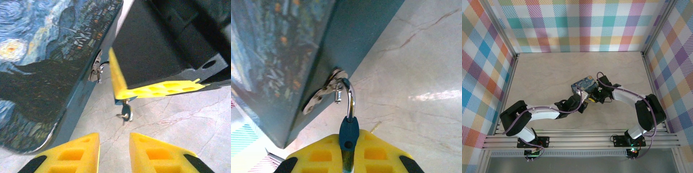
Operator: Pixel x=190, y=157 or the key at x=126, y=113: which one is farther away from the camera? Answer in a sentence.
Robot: Measured from the camera, the farther of pixel x=190, y=157 and the key at x=126, y=113 is the key at x=126, y=113.
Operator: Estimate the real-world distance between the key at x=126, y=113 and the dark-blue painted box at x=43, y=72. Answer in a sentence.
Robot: distance from the key at x=126, y=113 to the dark-blue painted box at x=43, y=72 is roughly 7.1 centimetres
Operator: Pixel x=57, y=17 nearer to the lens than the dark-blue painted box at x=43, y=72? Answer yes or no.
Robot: No
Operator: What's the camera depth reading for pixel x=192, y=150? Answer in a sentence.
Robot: The depth of pixel x=192, y=150 is 16.6 centimetres.
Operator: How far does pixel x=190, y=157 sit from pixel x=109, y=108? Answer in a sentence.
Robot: Taking depth into account, pixel x=109, y=108 and pixel x=190, y=157 are 12.1 centimetres apart.
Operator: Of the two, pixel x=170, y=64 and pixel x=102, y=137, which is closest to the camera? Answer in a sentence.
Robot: Looking at pixel x=170, y=64 and pixel x=102, y=137, the camera sits closer to pixel x=170, y=64.
